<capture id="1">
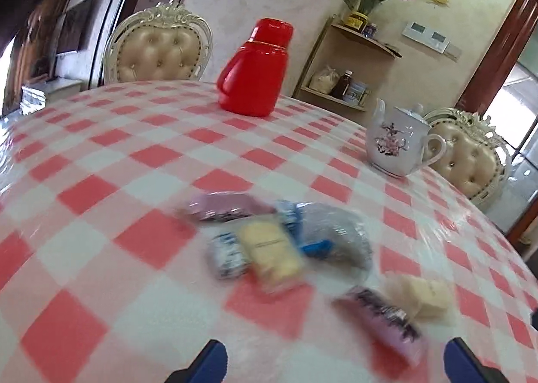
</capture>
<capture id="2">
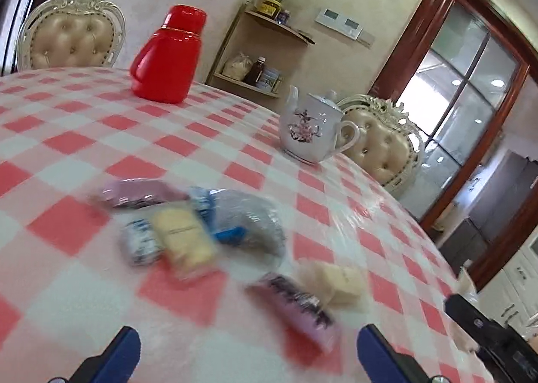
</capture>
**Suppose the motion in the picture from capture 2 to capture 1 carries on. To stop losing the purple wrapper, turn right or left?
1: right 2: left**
1

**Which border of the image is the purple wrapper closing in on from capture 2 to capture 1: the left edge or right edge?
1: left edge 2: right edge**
2

